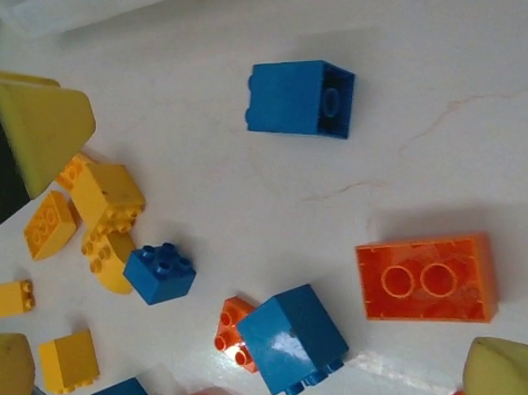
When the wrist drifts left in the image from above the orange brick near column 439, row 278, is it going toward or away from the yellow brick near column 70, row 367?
toward

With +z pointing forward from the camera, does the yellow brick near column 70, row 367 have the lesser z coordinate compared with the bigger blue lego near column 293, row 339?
no

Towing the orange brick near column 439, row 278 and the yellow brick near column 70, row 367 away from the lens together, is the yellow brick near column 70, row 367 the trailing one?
no

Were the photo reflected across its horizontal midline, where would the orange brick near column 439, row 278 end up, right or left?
right

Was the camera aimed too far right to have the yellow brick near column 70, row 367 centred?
yes

